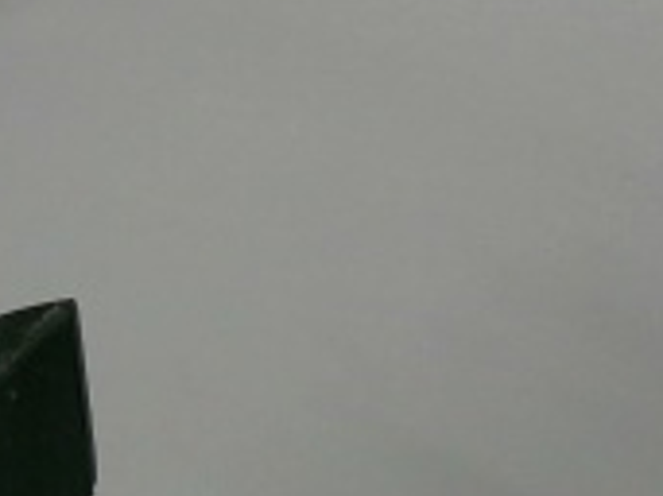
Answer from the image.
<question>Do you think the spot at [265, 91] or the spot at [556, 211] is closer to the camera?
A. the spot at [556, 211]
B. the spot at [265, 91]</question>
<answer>A. the spot at [556, 211]</answer>
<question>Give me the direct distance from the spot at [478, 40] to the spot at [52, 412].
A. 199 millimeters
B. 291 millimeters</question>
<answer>B. 291 millimeters</answer>
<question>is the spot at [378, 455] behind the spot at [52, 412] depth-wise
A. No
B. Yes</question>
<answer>B. Yes</answer>
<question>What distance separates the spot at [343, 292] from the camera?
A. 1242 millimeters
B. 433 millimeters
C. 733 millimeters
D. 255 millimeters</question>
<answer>D. 255 millimeters</answer>
